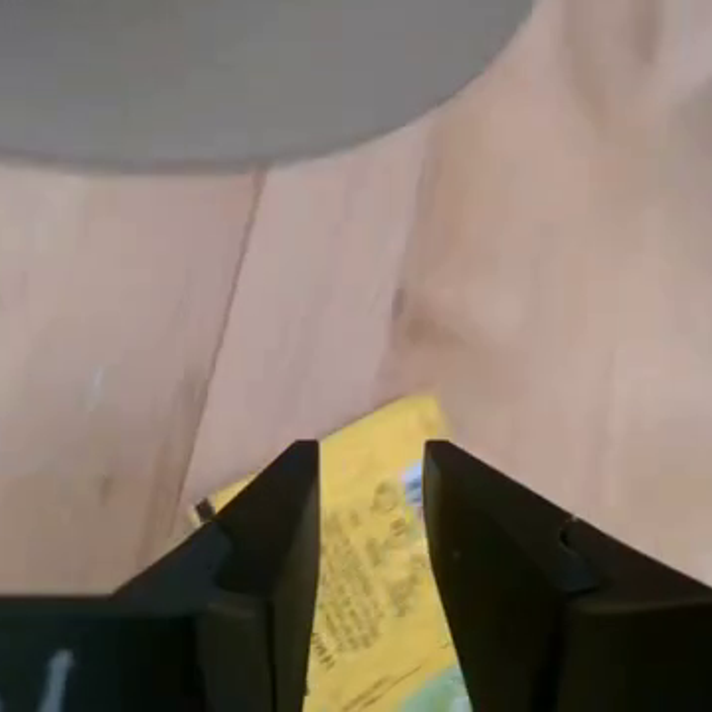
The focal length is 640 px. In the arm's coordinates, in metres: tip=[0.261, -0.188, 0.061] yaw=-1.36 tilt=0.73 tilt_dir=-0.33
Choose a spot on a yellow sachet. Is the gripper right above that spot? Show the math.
Yellow sachet: at (374, 564)
Spot straight below the gripper: (253, 493)
Offset right in the picture ≈ 0.032 m
Offset up in the picture ≈ -0.018 m
Picture right, in the arm's axes = (cos(yaw), sin(yaw)) = (cos(-1.36), sin(-1.36)) = (0.209, -0.978)
Picture up, in the arm's axes = (-sin(yaw), cos(yaw)) = (0.978, 0.209)
Move = offset right × picture right + offset up × picture up = 0.032 × (0.209, -0.978) + (-0.018) × (0.978, 0.209) = (-0.011, -0.035) m
Goal = tip + move = (0.261, -0.188) + (-0.011, -0.035) = (0.250, -0.223) m
Length of the move = √((-0.011)² + (-0.035)²) = 0.037 m
Lined up (within 0.02 m)? 0.037 ≥ 0.02, so no
